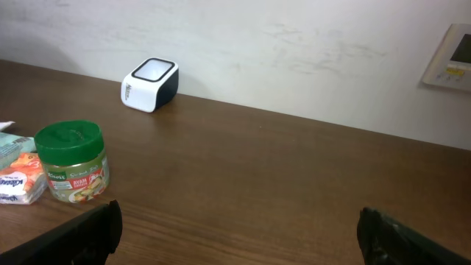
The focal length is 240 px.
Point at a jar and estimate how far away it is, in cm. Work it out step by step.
Location: (69, 140)
Endpoints: (64, 121), (81, 201)
Size in pixels = √((81 − 64)² + (201 − 121)²) = 82 px
Physical size ≈ 9.9 cm
Depth = focal length × physical size / size in pixels = 240 × 9.9 / 82 = 29.0 cm
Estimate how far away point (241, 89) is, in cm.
61.8
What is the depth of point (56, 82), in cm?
60.1
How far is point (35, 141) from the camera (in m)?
0.255
